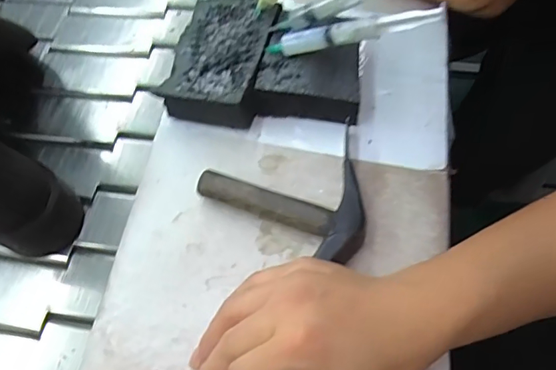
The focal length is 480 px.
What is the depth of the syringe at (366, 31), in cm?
38.1
